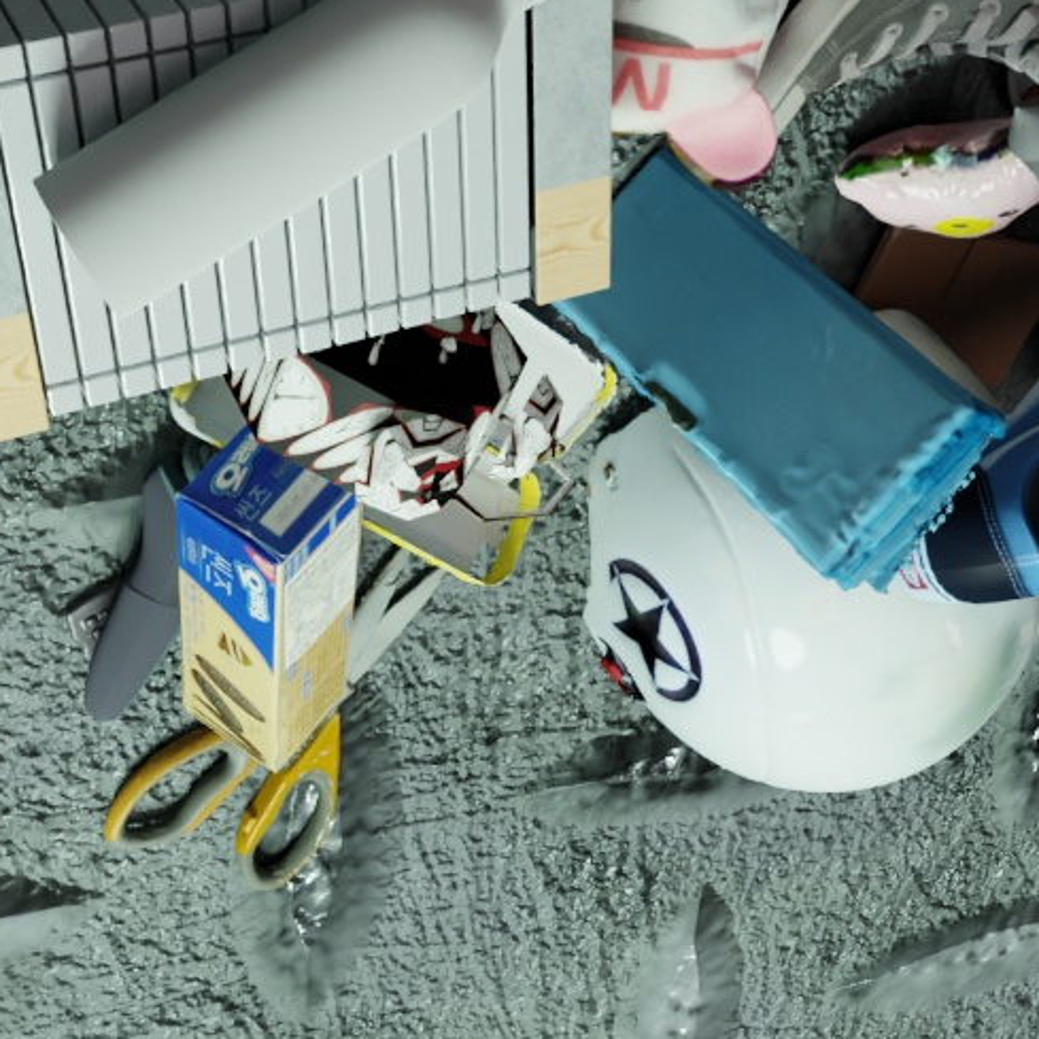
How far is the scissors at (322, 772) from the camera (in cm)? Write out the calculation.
Edges: (114, 844), (438, 569)
Physical span across the view ≈ 21.1 cm
Span in the image = √((438 − 114)² + (844 − 569)²) = 425 px
Focal length ≈ 1950 px
Distance = focal length × physical span / span in the image = 1950 × 21.1 / 425 = 96.8 cm
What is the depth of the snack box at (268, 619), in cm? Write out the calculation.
Edges: (266, 446), (266, 766)
Physical span across the view ≈ 13.9 cm
Span in the image = 766 − 446 = 320 px
Distance = focal length × physical span / span in the image = 1950 × 13.9 / 320 = 84.7 cm
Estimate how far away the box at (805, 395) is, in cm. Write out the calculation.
Edges: (612, 200), (966, 481)
Physical span across the view ≈ 19.0 cm
Span in the image = √((966 − 612)² + (481 − 200)²) = 452 px
Distance = focal length × physical span / span in the image = 1950 × 19.0 / 452 = 82.0 cm
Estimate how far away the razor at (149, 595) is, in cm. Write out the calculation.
Edges: (198, 440), (111, 719)
Physical span across the view ≈ 13.1 cm
Span in the image = √((198 − 111)² + (719 − 440)²) = 292 px
Distance = focal length × physical span / span in the image = 1950 × 13.1 / 292 = 87.5 cm
